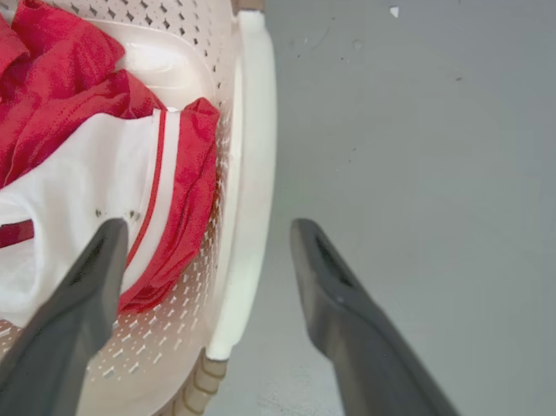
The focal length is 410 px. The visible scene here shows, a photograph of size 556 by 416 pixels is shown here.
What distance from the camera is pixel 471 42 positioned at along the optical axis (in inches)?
11.84

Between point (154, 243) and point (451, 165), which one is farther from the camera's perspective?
point (451, 165)

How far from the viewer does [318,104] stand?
0.299 metres

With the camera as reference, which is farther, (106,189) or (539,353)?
(539,353)

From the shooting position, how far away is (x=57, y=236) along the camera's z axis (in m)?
0.197

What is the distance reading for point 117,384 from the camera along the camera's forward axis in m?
0.178

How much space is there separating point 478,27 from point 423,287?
7.12 inches

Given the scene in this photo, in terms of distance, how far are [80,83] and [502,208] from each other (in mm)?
299

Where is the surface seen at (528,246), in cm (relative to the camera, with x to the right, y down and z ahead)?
(17.1, 2.7, 31.9)

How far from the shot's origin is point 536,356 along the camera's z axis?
32.6cm

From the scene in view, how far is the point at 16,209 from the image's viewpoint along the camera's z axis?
197 mm

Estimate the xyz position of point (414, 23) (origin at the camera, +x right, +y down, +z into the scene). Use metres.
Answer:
(0.090, -0.125, 0.297)

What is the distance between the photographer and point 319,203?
1.005 feet

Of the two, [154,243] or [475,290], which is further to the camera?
[475,290]

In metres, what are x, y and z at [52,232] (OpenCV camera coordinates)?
(-0.116, 0.012, 0.197)

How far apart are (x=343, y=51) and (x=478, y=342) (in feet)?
0.746

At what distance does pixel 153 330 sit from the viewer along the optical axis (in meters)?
0.205

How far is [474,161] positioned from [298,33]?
0.490ft

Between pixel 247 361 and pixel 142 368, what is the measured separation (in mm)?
149

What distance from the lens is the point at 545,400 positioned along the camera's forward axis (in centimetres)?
33.1

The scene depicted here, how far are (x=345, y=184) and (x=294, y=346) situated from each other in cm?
12.6
